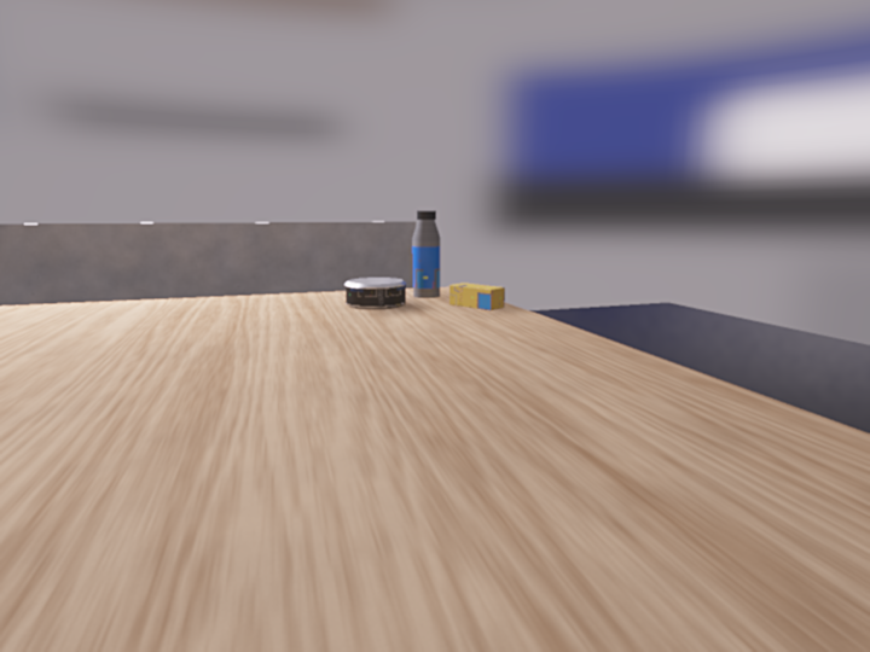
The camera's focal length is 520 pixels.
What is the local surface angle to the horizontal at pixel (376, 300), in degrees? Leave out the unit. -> 90
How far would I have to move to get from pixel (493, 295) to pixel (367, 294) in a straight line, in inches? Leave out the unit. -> 6.6
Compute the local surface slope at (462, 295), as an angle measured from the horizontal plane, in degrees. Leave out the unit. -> 90
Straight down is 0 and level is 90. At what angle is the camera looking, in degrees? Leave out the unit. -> 78
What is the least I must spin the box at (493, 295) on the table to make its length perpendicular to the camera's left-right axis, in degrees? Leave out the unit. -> 46
